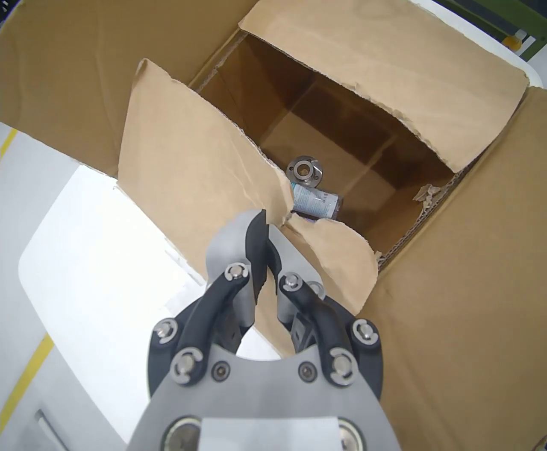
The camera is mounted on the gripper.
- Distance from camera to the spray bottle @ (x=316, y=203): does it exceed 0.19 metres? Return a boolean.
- True
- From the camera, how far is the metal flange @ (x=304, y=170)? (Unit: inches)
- 12.4 inches
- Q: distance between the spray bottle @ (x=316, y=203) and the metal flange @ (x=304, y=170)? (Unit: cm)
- 6.8 centimetres
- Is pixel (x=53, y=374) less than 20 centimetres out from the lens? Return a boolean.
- False
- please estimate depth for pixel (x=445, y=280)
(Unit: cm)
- 12.3 centimetres
